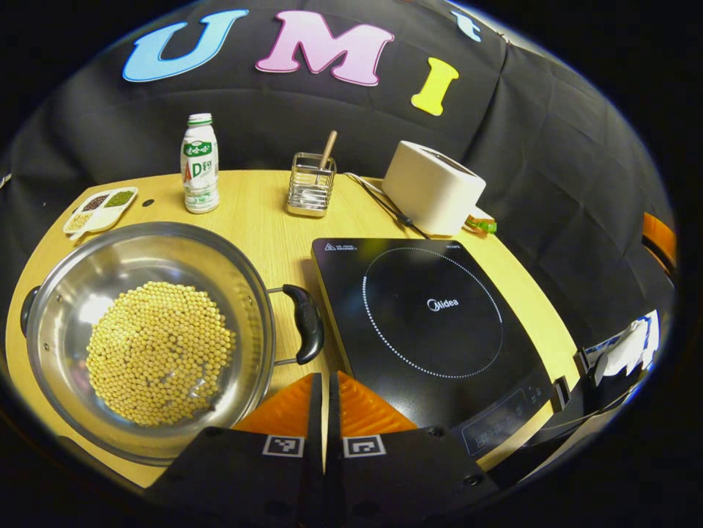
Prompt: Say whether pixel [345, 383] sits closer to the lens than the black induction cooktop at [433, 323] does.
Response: yes

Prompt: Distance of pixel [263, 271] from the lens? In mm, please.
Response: The depth is 292 millimeters.

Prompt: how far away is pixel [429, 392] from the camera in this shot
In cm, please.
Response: Estimated at 17.2 centimeters.

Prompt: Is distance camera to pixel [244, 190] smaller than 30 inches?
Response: yes

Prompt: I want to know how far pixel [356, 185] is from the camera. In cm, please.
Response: It's 58.4 centimeters away.

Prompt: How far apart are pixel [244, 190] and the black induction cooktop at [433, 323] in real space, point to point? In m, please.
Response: Estimated: 0.451 meters.

